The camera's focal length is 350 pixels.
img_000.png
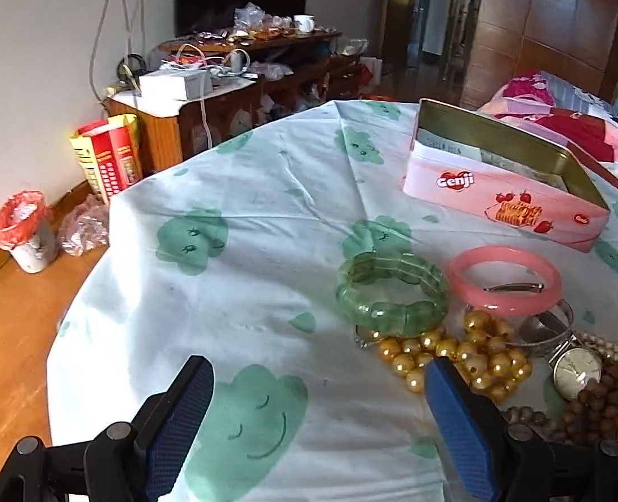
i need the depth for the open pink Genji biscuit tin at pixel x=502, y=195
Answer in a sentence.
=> The open pink Genji biscuit tin at pixel x=502, y=195 has a depth from the camera of 25.2 centimeters.
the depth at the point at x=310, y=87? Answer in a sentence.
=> The distance between the lens and the point at x=310, y=87 is 172.6 centimeters.
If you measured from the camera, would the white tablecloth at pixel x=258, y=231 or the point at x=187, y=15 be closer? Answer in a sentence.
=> Between the white tablecloth at pixel x=258, y=231 and the point at x=187, y=15, the lens is nearest to the white tablecloth at pixel x=258, y=231.
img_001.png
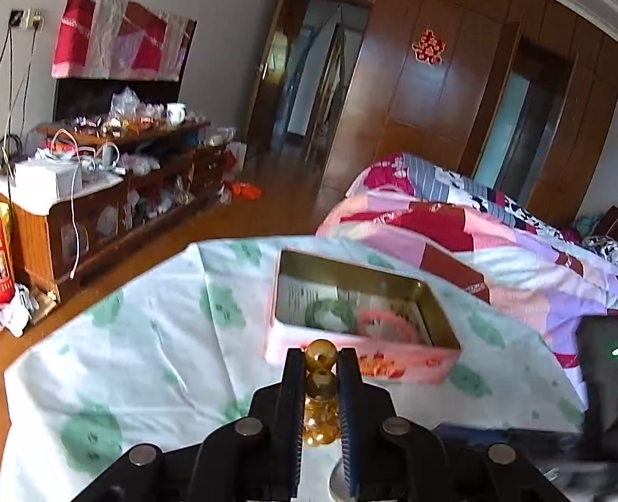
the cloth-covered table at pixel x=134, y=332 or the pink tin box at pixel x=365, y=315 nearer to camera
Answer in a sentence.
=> Of the cloth-covered table at pixel x=134, y=332 and the pink tin box at pixel x=365, y=315, the camera is closer to the cloth-covered table.
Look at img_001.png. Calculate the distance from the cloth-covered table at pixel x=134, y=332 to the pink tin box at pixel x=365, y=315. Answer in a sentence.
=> Measured point to point, the cloth-covered table at pixel x=134, y=332 and the pink tin box at pixel x=365, y=315 are 26.9 centimeters apart.
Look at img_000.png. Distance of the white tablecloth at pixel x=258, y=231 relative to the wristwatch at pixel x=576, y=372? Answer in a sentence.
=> The distance of the wristwatch at pixel x=576, y=372 from the white tablecloth at pixel x=258, y=231 is about 21.0 centimeters.
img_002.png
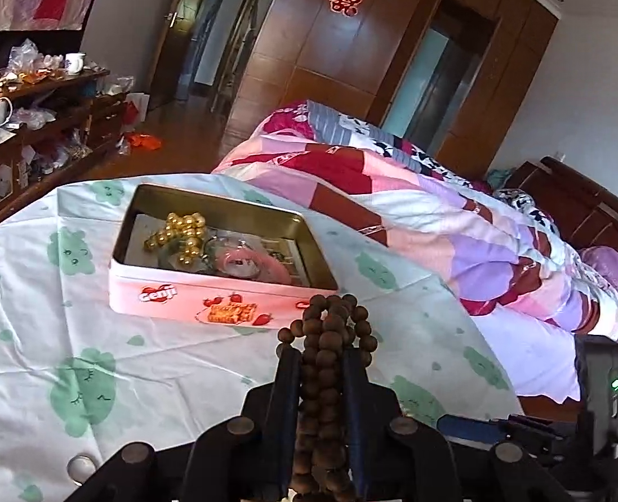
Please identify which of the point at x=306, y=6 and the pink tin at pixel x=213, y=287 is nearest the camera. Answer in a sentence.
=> Between the point at x=306, y=6 and the pink tin at pixel x=213, y=287, the one closer to the camera is the pink tin at pixel x=213, y=287.
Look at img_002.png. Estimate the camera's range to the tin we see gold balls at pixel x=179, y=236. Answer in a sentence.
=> Seen from the camera, the tin we see gold balls at pixel x=179, y=236 lies at a depth of 32.9 centimeters.
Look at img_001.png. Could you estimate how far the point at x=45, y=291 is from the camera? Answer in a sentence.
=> Relative to the camera, the point at x=45, y=291 sits at a depth of 100.1 centimeters.
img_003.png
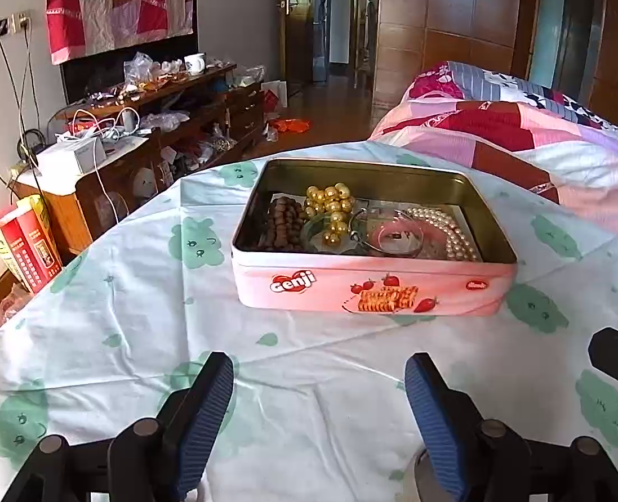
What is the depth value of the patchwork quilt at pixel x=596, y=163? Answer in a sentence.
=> The image puts the patchwork quilt at pixel x=596, y=163 at a depth of 56.1 centimeters.
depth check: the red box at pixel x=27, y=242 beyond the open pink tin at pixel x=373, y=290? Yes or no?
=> Yes
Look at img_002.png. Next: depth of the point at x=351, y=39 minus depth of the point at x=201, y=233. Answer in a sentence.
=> Behind the point at x=201, y=233, at a greater camera distance, sits the point at x=351, y=39, by 236.9 centimeters.
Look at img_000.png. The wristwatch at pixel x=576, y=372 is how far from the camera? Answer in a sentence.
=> Along the camera's viewing axis, the wristwatch at pixel x=576, y=372 is 13.8 centimeters out.
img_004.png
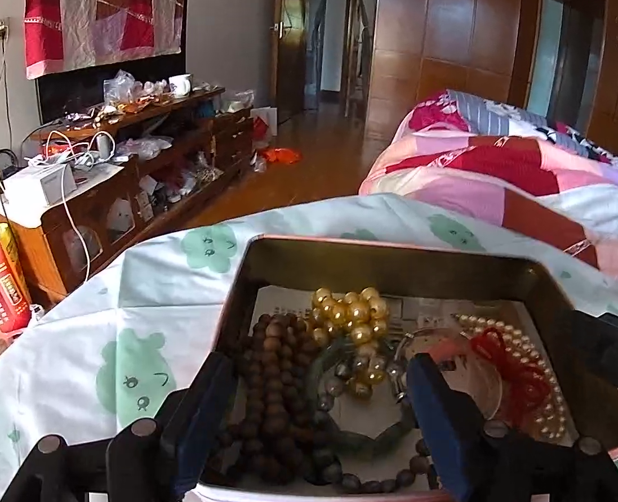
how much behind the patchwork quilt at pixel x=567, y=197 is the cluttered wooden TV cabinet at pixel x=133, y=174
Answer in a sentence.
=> Measured from the camera, the cluttered wooden TV cabinet at pixel x=133, y=174 sits behind the patchwork quilt at pixel x=567, y=197 by 56.4 centimeters.
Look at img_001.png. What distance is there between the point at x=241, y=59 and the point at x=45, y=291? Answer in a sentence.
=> The segment joining the point at x=241, y=59 and the point at x=45, y=291 has a length of 245.3 centimeters.
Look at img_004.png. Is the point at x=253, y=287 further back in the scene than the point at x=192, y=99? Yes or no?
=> No
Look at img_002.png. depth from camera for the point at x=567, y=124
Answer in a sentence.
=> The range from the camera to the point at x=567, y=124 is 233.0 centimeters.
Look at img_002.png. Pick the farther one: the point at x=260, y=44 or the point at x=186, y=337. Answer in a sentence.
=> Between the point at x=186, y=337 and the point at x=260, y=44, the one that lies farther from the camera is the point at x=260, y=44.
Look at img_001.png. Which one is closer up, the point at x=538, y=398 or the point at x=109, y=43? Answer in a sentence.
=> The point at x=538, y=398 and the point at x=109, y=43 differ in depth, and the closer of them is the point at x=538, y=398.
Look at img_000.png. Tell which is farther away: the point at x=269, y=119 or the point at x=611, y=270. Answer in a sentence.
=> From the camera's viewpoint, the farther of the point at x=269, y=119 and the point at x=611, y=270 is the point at x=269, y=119.
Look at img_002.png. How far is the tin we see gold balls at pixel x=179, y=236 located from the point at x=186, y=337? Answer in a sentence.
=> In the real scene, the tin we see gold balls at pixel x=179, y=236 and the point at x=186, y=337 are separated by 11.5 centimeters, point to point.
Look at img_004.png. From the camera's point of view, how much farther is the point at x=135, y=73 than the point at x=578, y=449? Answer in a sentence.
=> The additional distance from the camera to the point at x=135, y=73, beyond the point at x=578, y=449, is 121.8 centimeters.
